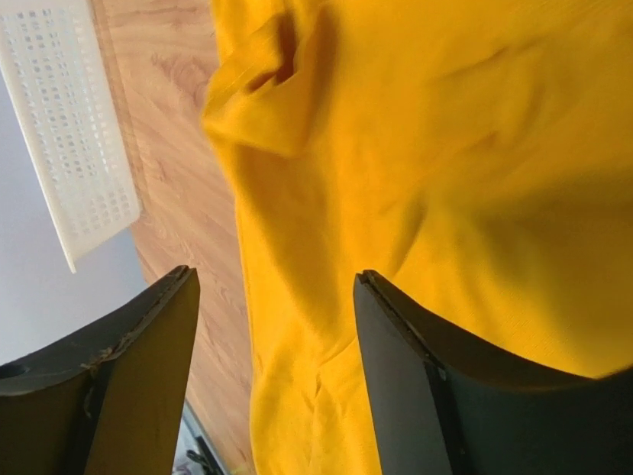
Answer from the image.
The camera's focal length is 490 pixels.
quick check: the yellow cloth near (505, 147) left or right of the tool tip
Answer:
right
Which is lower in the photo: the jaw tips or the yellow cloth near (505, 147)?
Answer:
the jaw tips
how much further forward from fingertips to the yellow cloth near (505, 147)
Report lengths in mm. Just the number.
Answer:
24
